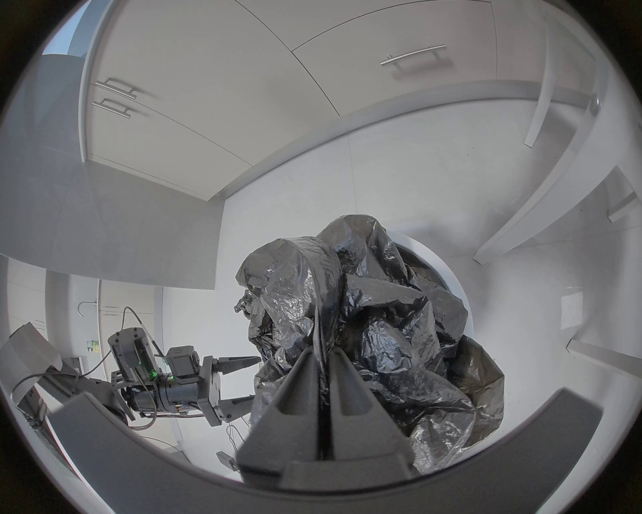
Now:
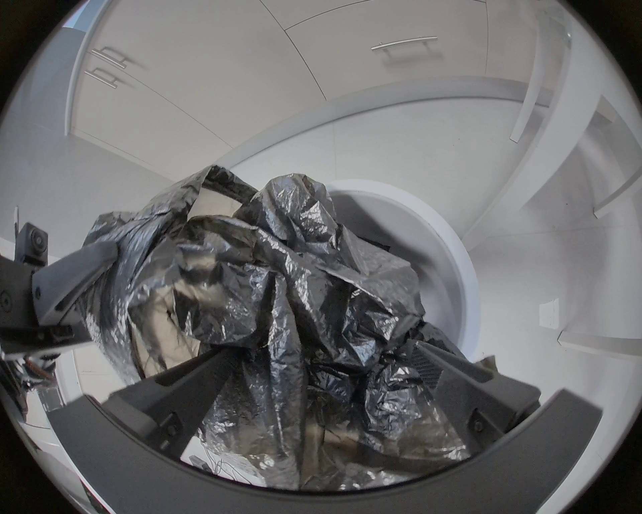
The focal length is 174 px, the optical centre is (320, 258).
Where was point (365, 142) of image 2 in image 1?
[380, 155]
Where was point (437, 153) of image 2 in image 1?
[451, 164]
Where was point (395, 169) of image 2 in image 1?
[411, 183]
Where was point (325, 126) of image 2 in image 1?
[339, 138]
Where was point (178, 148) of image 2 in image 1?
[199, 168]
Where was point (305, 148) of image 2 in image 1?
[321, 162]
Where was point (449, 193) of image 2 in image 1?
[463, 207]
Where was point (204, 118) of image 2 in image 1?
[222, 140]
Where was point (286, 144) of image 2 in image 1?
[303, 157]
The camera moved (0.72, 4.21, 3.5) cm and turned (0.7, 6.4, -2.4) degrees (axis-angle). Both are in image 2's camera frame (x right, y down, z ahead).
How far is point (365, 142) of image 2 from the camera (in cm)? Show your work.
In image 1: (380, 155)
Lens distortion: too large to triangulate
Estimated depth: about 42.2 cm
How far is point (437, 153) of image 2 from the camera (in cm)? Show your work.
In image 1: (451, 164)
Lens distortion: too large to triangulate
Estimated depth: about 33.0 cm
